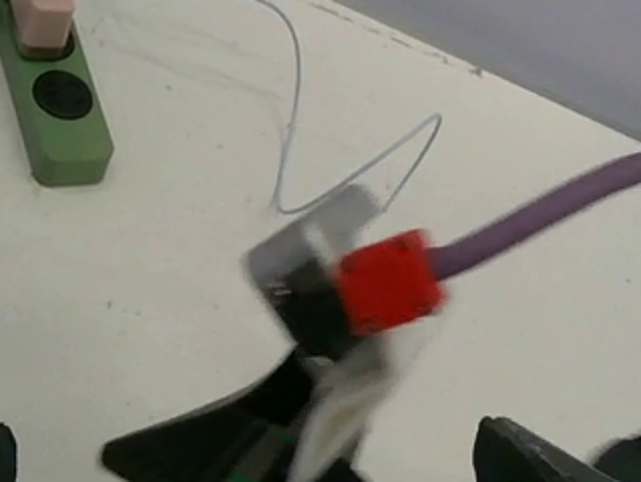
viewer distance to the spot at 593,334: 0.664 m.
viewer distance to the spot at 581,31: 0.777 m.
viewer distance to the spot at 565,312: 0.660 m.
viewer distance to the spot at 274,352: 0.505 m.
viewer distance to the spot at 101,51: 0.557 m.
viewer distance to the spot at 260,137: 0.589 m.
